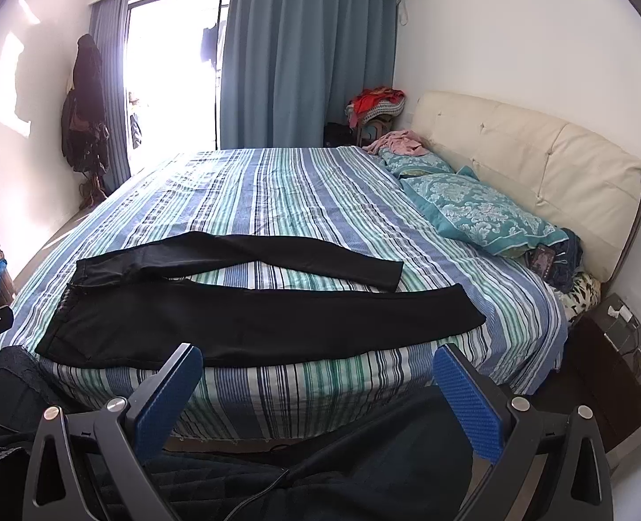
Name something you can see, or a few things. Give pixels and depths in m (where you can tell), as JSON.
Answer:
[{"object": "dark nightstand", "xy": [613, 360]}, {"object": "cream headboard", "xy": [533, 161], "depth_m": 0.813}]

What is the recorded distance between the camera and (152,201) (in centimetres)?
97.0

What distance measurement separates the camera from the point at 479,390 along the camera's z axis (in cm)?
7.6

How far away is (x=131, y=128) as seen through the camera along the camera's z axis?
2504 mm

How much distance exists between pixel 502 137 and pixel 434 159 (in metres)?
0.480

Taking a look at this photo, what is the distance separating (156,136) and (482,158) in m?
3.677

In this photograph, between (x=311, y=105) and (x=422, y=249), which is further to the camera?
(x=311, y=105)

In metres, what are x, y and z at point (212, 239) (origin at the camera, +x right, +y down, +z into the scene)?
(-0.289, -0.059, 0.694)

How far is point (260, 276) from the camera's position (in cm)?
60.6

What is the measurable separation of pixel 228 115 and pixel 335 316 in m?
2.572

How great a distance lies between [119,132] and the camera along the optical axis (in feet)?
6.969

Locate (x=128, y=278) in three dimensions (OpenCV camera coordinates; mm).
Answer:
(-432, 39, 506)

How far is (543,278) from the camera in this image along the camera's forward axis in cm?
63.5

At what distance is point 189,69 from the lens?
2.535 meters

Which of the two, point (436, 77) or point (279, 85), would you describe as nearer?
point (436, 77)

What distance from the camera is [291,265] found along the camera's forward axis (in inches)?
25.71

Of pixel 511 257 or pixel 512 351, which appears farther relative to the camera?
pixel 511 257

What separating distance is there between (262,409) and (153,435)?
1.286 ft
